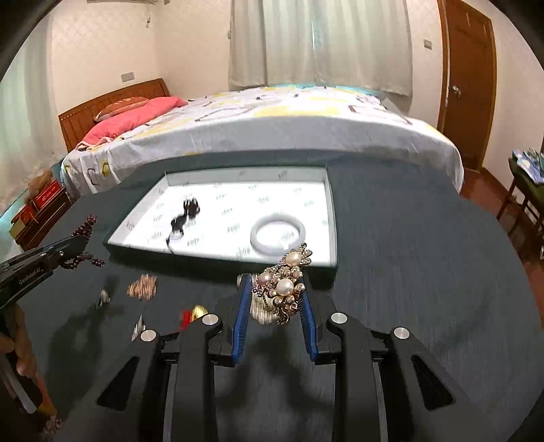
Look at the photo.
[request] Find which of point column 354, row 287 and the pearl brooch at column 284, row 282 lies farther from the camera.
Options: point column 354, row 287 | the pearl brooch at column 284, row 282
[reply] point column 354, row 287
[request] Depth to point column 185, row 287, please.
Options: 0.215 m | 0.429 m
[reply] 0.215 m
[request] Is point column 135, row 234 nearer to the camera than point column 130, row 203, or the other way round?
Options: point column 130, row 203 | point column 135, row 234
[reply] point column 135, row 234
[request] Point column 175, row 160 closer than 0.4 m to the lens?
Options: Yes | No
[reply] No
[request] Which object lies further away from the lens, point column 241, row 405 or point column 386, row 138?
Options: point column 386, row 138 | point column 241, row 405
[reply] point column 386, row 138
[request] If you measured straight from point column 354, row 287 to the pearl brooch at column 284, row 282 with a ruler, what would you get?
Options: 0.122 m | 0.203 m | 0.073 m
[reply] 0.122 m
